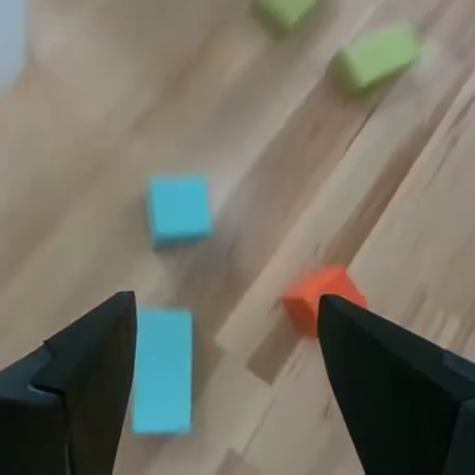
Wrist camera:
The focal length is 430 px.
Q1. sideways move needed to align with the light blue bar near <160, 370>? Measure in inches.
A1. Should be 1.2 in to the left.

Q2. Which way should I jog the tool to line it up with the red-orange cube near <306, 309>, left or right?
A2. Right, that's it.

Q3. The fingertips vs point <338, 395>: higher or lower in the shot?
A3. The fingertips are higher in the shot.

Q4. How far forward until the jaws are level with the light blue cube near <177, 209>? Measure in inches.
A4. Approximately 4.3 in.

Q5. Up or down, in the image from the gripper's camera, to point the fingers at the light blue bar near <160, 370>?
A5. Move down in the image.

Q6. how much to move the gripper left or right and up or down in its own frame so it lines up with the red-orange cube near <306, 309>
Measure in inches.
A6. Shift 1.8 in to the right and 2.2 in down.

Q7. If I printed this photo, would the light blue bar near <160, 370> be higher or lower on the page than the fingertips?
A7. The light blue bar near <160, 370> is lower in the photo.

